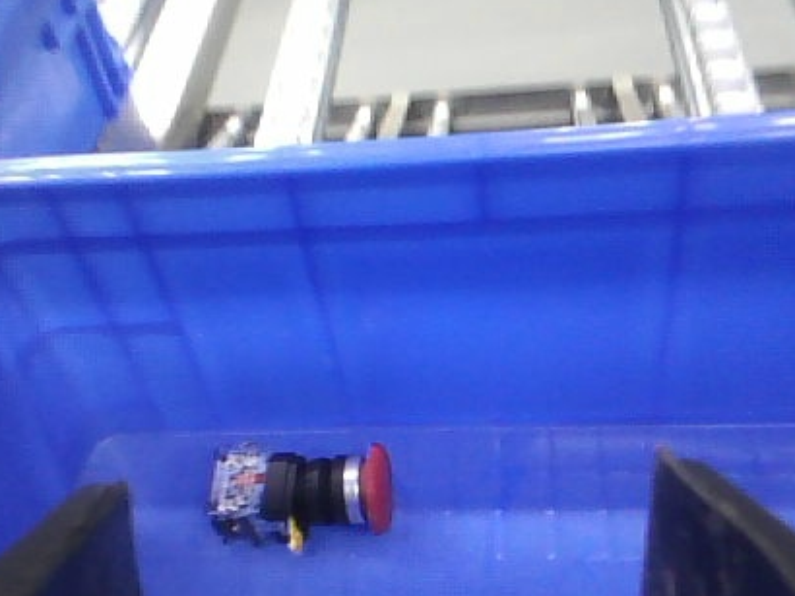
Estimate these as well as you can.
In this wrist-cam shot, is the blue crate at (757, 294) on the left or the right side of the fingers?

right

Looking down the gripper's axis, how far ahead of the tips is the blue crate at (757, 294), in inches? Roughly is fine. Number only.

10

